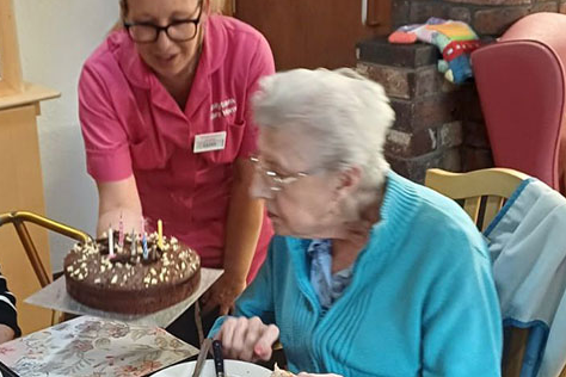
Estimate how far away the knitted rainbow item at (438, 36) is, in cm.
279.3
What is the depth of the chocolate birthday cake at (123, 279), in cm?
153.8
